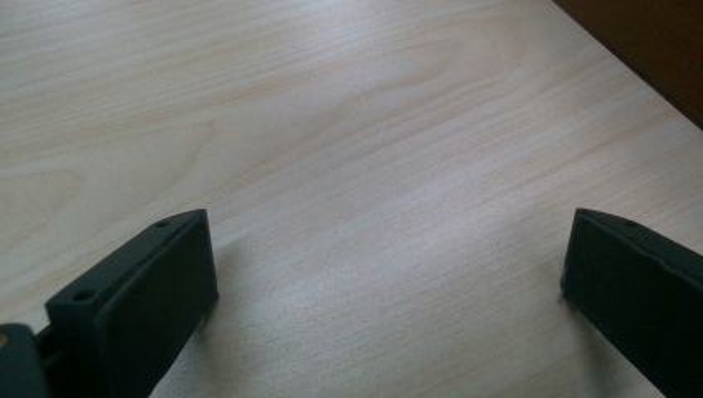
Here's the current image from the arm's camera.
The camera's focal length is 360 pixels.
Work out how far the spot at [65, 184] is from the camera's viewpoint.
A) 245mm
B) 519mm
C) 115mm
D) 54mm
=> C
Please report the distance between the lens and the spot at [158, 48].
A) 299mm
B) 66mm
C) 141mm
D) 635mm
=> C
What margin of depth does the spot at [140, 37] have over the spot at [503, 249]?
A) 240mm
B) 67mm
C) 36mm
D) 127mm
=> C
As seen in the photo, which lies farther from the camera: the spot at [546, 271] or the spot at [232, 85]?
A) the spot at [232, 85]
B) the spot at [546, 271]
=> A
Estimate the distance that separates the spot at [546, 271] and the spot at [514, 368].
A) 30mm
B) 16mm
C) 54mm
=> A
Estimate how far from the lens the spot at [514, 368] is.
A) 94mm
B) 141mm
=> A
